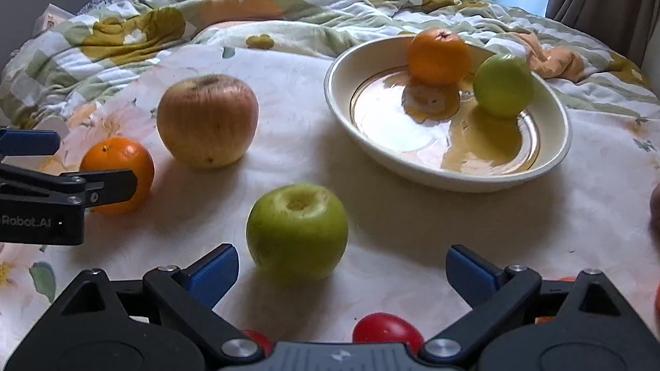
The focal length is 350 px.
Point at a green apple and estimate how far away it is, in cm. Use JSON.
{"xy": [296, 231], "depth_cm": 15.1}
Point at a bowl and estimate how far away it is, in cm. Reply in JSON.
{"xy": [553, 154], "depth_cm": 20.8}
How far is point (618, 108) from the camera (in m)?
0.607
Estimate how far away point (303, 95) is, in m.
0.303
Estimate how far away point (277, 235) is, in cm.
15.1
